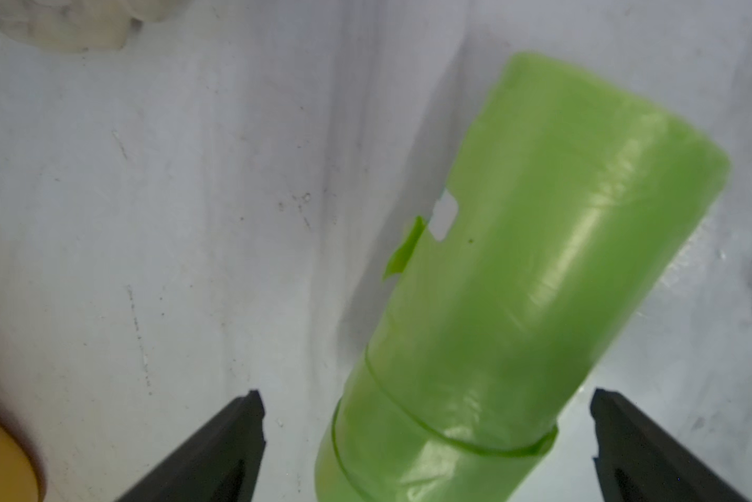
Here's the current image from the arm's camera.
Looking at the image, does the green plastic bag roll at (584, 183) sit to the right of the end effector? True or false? true
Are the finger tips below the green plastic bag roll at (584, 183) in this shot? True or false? true
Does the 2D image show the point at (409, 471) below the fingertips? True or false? true
